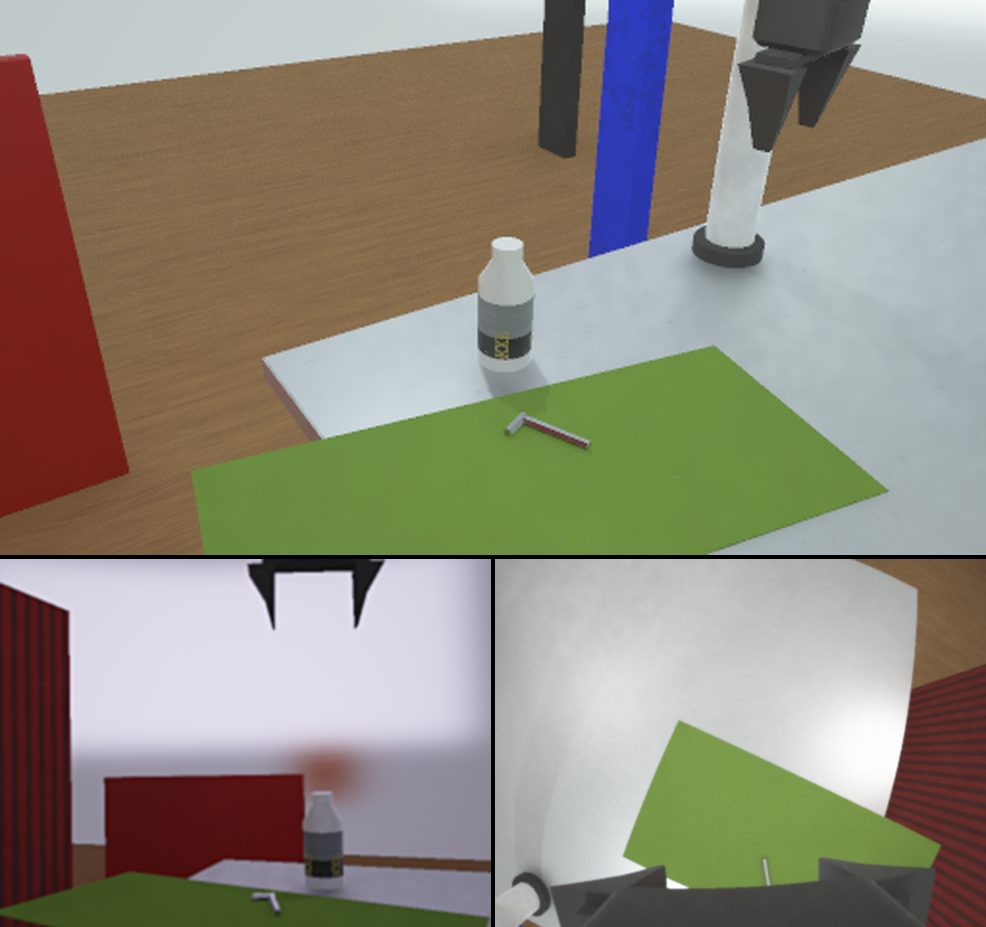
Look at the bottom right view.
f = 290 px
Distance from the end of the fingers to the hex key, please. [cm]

Roughly 31.9 cm.

